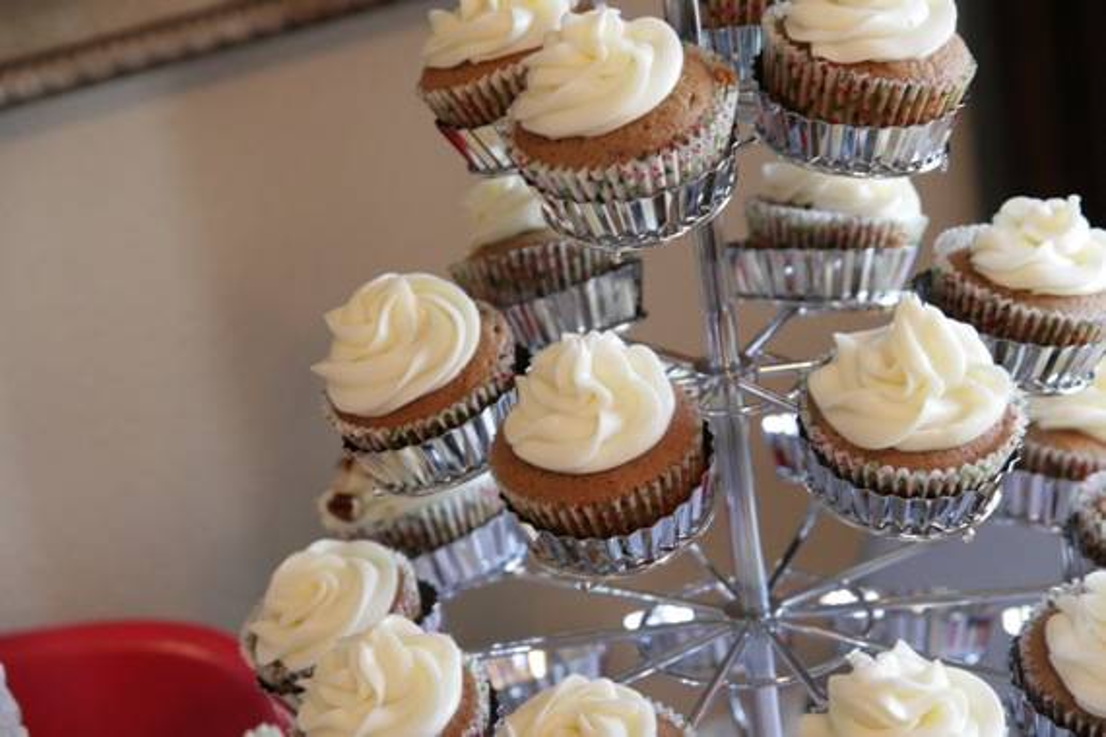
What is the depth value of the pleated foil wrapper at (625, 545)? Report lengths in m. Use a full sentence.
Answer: In camera coordinates, the pleated foil wrapper at (625, 545) has a depth of 0.691 meters.
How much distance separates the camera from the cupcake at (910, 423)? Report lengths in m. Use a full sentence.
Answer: Along the camera's viewing axis, the cupcake at (910, 423) is 0.668 meters out.
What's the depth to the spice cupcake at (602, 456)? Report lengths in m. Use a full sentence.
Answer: The estimated depth of the spice cupcake at (602, 456) from the camera is 0.682 meters.
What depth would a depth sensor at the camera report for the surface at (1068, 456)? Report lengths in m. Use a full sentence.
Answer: The distance between the lens and the surface at (1068, 456) is 0.790 meters.
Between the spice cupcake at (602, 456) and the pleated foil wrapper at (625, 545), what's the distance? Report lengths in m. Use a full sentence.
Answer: The distance separating the spice cupcake at (602, 456) and the pleated foil wrapper at (625, 545) is roughly 0.031 meters.
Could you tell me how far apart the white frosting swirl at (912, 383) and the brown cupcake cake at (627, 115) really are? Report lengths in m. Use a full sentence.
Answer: The brown cupcake cake at (627, 115) lies at a distance from the white frosting swirl at (912, 383) of about 0.119 meters.
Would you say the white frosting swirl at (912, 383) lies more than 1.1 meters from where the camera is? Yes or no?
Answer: No
